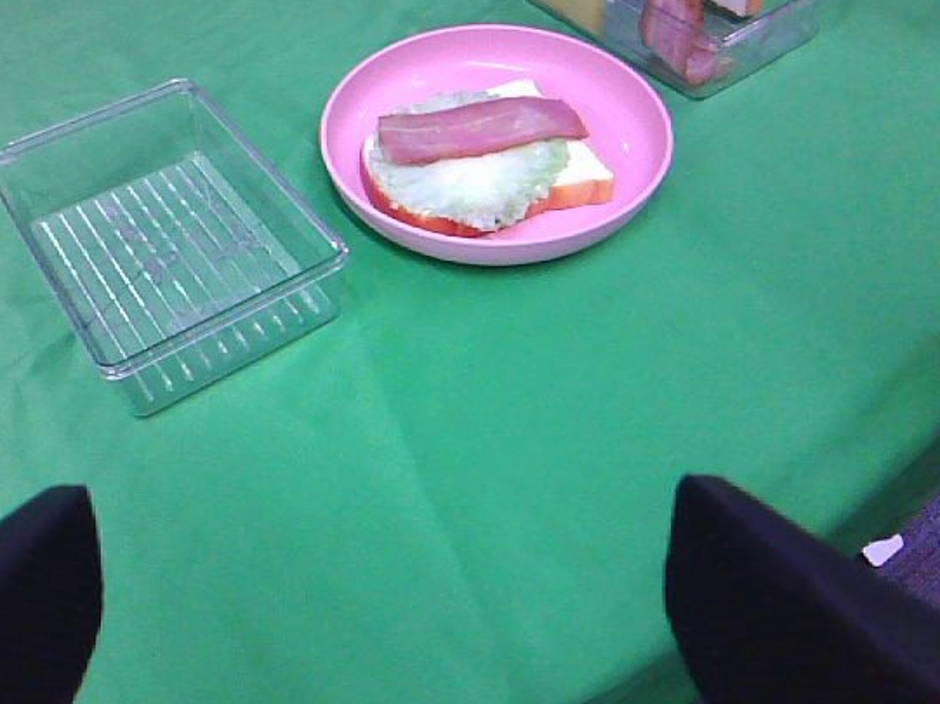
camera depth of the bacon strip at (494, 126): 20.4 inches
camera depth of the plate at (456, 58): 23.1 inches
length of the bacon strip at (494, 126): 4.8 inches
